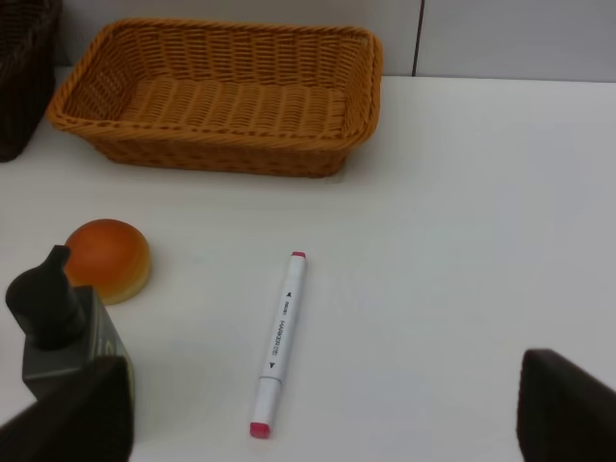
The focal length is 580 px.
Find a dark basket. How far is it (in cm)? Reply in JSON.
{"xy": [26, 40], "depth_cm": 55.4}
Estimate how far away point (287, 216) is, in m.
0.523
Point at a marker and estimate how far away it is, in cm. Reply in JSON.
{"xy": [279, 346], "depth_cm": 41.9}
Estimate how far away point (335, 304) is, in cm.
45.7
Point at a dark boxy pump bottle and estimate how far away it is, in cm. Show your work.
Location: (64, 322)
Opposite edges: (23, 355), (107, 314)
Span in pixels = sqrt((107 - 23)^2 + (355 - 314)^2) = 93 px
Physical span: about 5.2 cm
Depth = focal length * physical span / span in pixels = 580 * 5.2 / 93 = 32.4 cm
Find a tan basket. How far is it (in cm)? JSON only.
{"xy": [229, 96], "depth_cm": 64.6}
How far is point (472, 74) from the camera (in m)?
0.659
